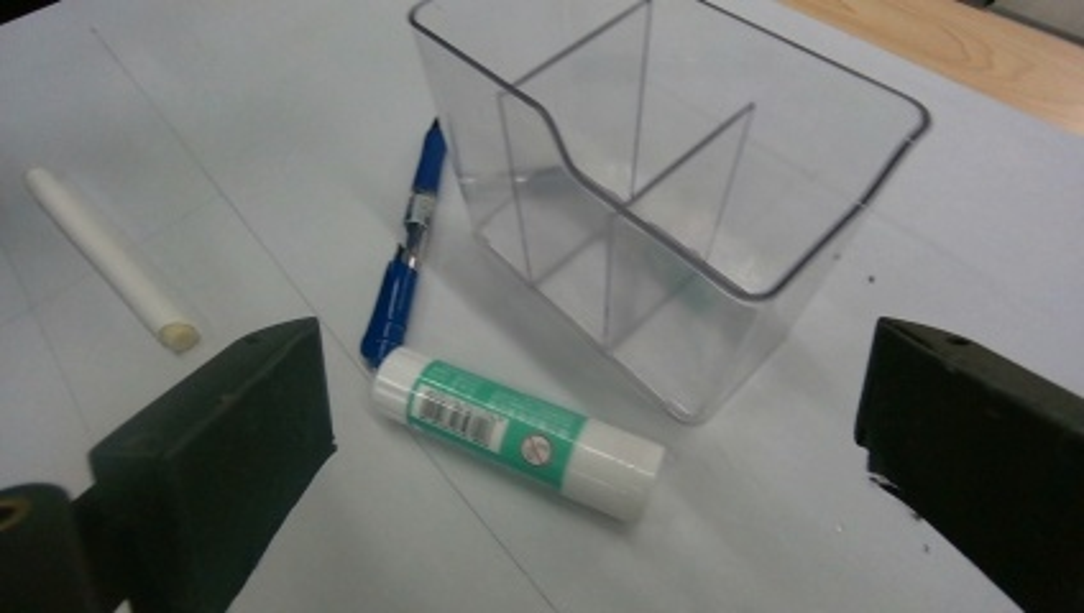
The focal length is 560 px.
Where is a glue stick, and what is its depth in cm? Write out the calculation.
Pixel: (581, 455)
Opposite edges: (374, 380), (651, 486)
Size in the image = √((651 - 374)² + (486 - 380)²) = 297 px
Physical size ≈ 9.6 cm
Depth = focal length × physical size / size in the image = 560 × 9.6 / 297 = 18.1 cm
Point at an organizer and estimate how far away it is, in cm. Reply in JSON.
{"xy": [671, 259], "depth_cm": 13.0}
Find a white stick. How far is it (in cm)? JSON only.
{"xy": [100, 241], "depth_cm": 24.7}
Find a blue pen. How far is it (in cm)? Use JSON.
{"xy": [384, 333], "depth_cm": 21.2}
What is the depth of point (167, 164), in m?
0.282
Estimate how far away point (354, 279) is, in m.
0.237
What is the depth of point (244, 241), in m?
0.253
